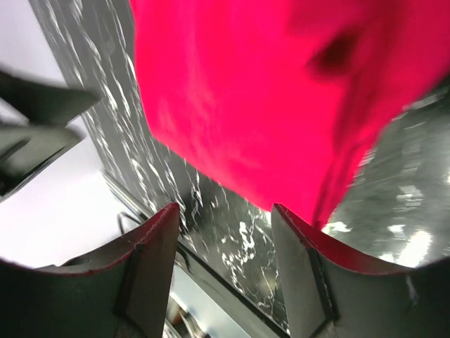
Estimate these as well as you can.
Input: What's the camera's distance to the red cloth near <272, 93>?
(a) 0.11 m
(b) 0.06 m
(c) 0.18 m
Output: (c) 0.18 m
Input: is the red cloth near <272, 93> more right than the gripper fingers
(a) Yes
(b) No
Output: (a) Yes
